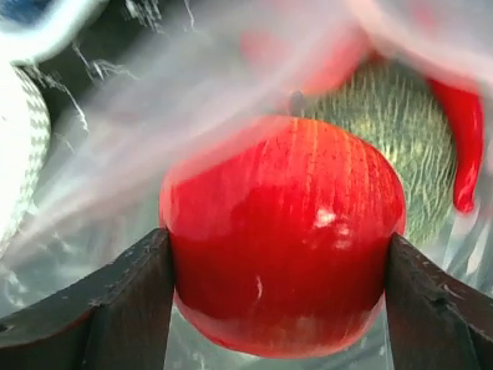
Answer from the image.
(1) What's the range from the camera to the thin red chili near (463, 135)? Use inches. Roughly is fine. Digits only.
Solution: 10
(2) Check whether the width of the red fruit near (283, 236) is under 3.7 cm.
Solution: no
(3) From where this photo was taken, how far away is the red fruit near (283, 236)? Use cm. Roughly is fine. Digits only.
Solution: 12
